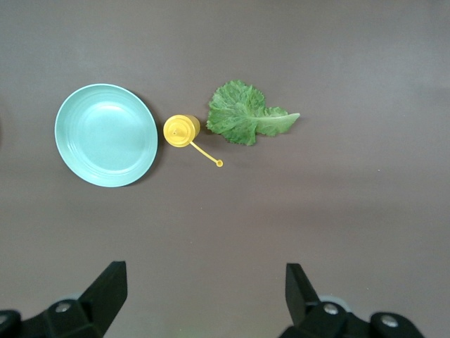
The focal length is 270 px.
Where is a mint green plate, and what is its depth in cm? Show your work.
Position in the image: (105, 128)
Edges: (55, 135), (157, 135)
Size in pixels = 157 - 55 = 102 px
Physical size ≈ 19.7 cm
Depth = focal length × physical size / size in pixels = 270 × 19.7 / 102 = 52.1 cm
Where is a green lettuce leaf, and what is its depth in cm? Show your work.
Position in the image: (240, 114)
Edges: (212, 96), (275, 134)
Size in pixels = √((275 - 212)² + (134 - 96)²) = 74 px
Physical size ≈ 14.3 cm
Depth = focal length × physical size / size in pixels = 270 × 14.3 / 74 = 52.2 cm
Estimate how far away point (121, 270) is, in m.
0.144
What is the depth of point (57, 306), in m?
0.105
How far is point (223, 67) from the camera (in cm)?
52.0
